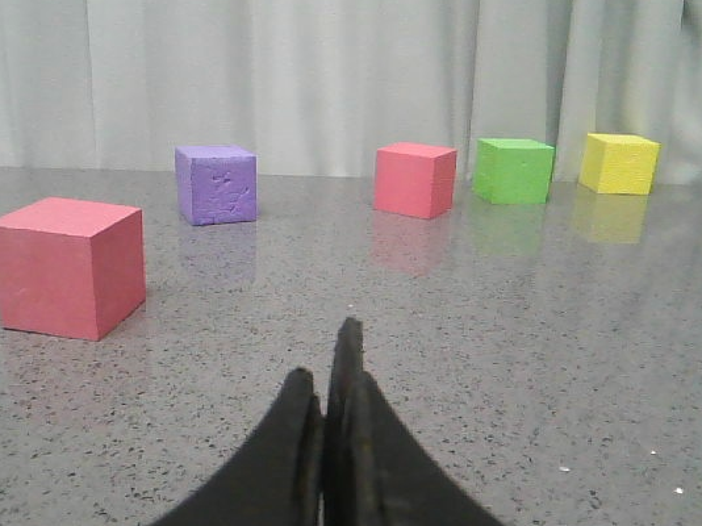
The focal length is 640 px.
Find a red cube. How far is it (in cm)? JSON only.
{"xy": [67, 262], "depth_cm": 34.2}
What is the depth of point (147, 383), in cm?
31.7
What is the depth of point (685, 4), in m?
0.77
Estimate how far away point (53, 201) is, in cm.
38.6
